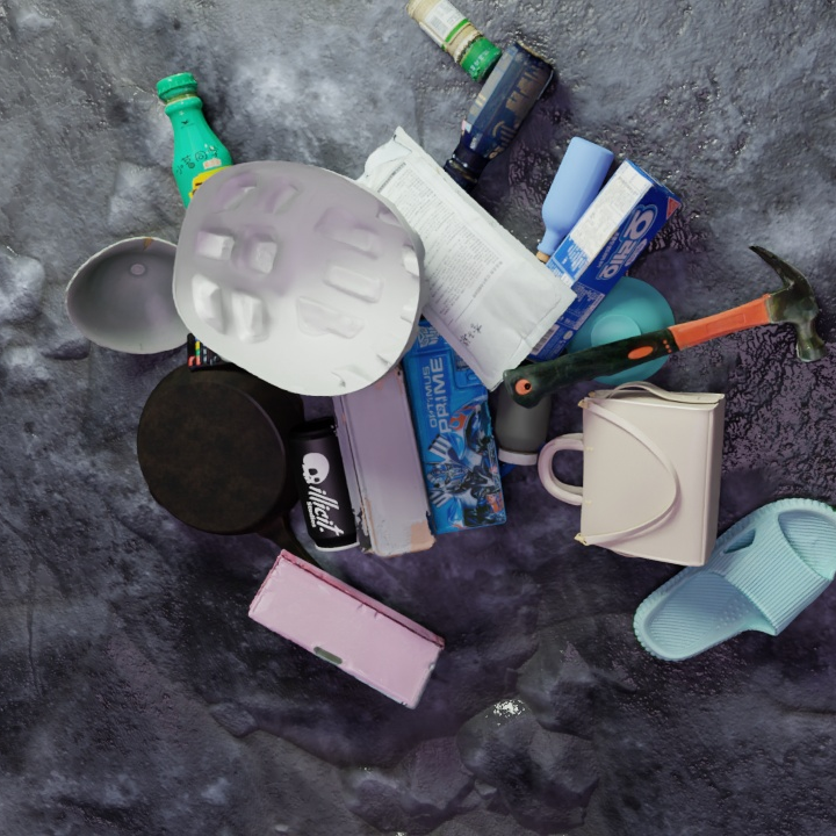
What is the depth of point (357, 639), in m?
1.23
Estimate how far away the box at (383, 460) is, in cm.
119.3
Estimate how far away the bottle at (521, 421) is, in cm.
118.7
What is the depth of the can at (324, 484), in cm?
125.8
